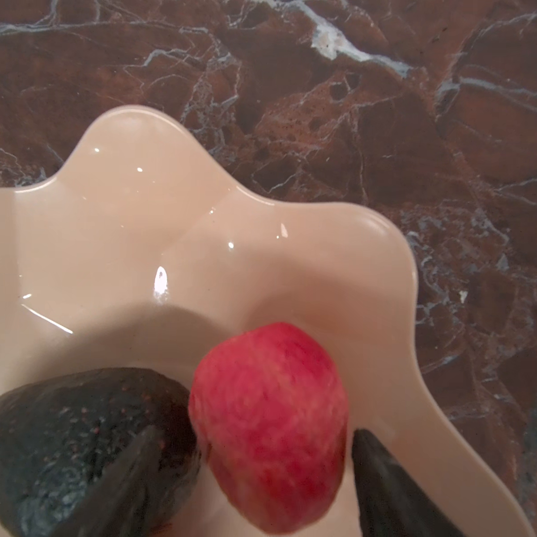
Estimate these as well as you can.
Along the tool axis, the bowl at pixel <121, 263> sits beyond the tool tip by 6.5 cm.
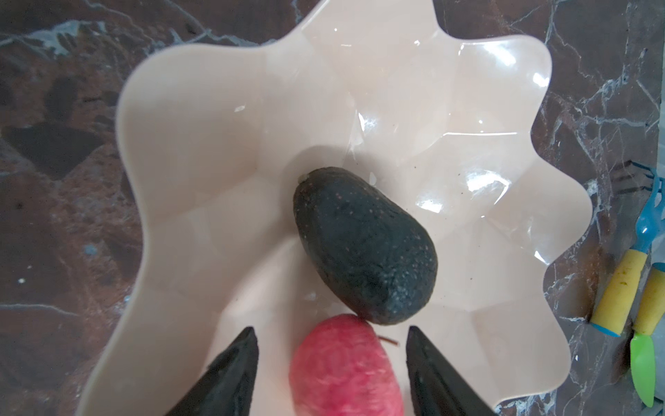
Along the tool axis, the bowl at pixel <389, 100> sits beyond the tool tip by 8.3 cm.
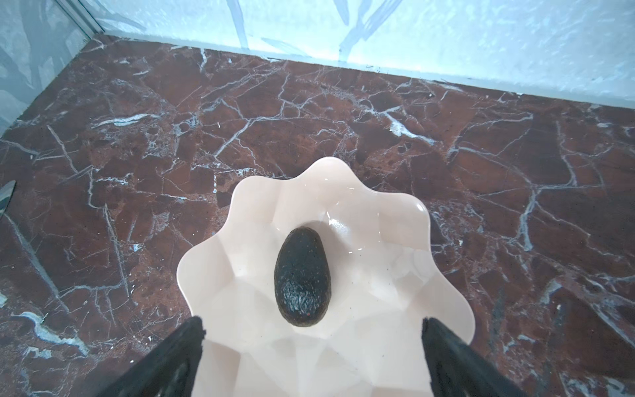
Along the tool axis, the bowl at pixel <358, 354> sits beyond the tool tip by 6.8 cm.
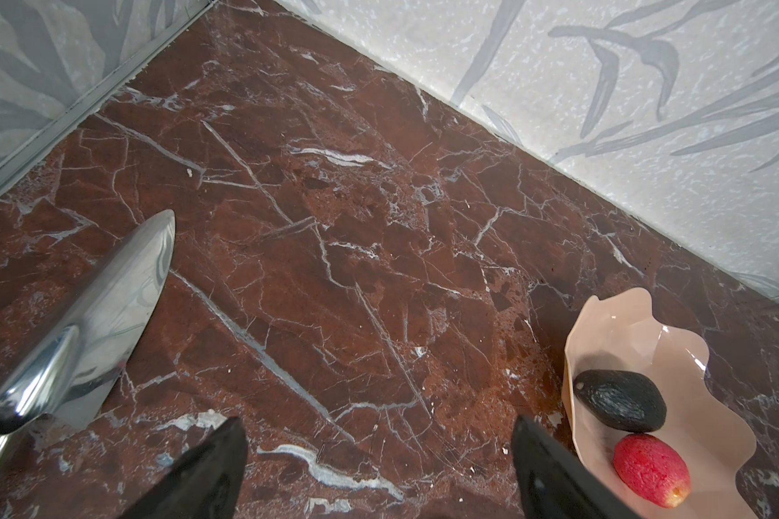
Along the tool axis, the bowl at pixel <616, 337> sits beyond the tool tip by 22.8 cm.
